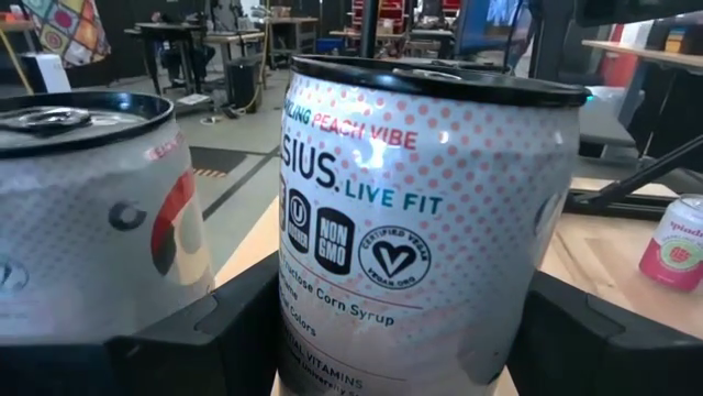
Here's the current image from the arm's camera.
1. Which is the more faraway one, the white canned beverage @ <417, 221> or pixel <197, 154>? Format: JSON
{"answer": "pixel <197, 154>"}
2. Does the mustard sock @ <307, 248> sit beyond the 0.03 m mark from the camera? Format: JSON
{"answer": null}
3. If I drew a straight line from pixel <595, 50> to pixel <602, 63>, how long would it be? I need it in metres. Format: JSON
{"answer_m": 0.18}
